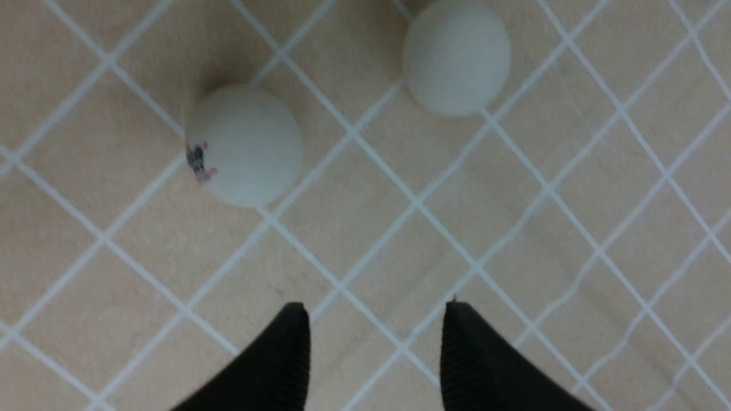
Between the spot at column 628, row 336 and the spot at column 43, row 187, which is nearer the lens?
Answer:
the spot at column 43, row 187
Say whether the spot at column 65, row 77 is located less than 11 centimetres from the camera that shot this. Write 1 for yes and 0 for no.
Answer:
0
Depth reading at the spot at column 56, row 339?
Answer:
approximately 19.3 centimetres
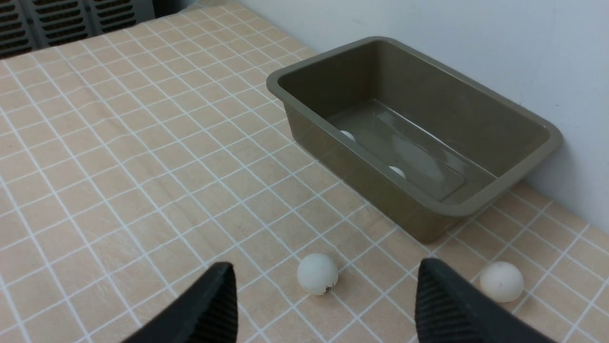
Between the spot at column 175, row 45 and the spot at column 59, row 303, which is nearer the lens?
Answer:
the spot at column 59, row 303
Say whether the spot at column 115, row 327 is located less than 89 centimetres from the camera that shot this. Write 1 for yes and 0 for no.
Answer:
1
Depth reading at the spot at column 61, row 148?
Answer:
approximately 56.2 centimetres
